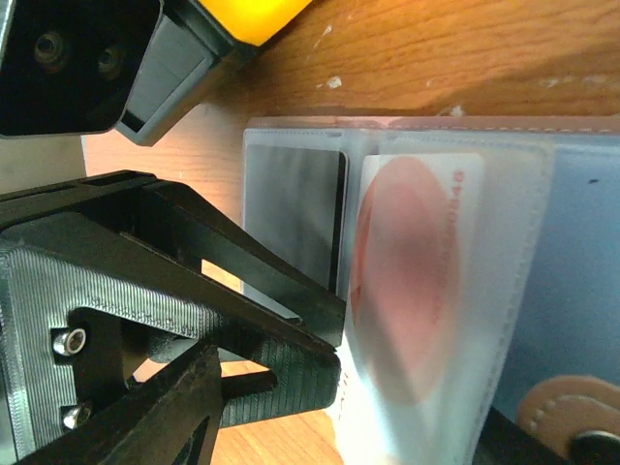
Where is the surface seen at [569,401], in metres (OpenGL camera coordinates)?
(0.052, -0.034, -0.075)

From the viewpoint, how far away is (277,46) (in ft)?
0.494

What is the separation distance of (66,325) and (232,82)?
0.448ft

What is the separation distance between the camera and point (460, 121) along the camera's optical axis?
0.305ft

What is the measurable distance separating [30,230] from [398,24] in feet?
0.344

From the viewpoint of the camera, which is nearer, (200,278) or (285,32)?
(200,278)

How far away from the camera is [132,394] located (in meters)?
0.063

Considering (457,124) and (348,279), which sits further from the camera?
(348,279)

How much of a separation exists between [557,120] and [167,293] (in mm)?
89

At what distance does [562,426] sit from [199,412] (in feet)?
0.247

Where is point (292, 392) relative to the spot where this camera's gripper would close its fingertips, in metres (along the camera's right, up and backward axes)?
(-0.006, -0.006, 0.005)

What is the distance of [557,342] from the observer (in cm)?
7.5

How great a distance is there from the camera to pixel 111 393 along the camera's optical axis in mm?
100

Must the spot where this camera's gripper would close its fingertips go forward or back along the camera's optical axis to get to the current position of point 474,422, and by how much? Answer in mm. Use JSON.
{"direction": "back", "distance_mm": 38}

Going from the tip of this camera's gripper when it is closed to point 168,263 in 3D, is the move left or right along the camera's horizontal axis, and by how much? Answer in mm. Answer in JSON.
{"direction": "left", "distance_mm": 35}

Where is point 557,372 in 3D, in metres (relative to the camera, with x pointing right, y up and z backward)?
(0.050, -0.029, -0.076)

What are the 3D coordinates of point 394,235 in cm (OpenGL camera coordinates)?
(1.9, -0.1, -8.5)

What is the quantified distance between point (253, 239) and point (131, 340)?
55 mm

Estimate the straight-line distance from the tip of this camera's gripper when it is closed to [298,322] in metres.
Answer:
0.026

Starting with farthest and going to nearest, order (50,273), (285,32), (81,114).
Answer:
(285,32) > (81,114) > (50,273)

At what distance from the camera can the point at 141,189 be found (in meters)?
0.122

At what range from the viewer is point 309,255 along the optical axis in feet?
0.446

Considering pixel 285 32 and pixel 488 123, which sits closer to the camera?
pixel 488 123

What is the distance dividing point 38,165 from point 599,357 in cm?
14.6

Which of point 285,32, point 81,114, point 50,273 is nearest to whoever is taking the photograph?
point 50,273

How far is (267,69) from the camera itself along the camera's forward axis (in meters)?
0.157

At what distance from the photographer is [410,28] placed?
0.102m
